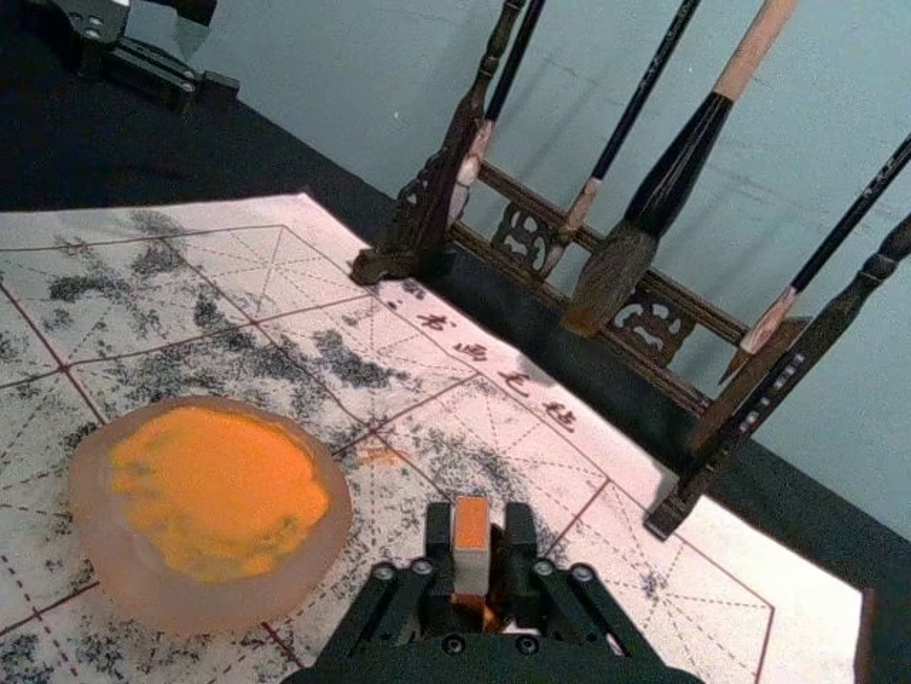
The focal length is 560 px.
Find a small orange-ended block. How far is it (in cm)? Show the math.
Pixel: (473, 509)
Endpoints: (471, 496), (471, 593)
Apparent size = 593 - 496 = 97 px
Physical size ~ 2.5 cm
Depth = focal length * physical size / apparent size = 560 * 2.5 / 97 = 14.4 cm
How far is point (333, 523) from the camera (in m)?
0.21
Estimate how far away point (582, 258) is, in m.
0.46
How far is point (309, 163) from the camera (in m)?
0.56
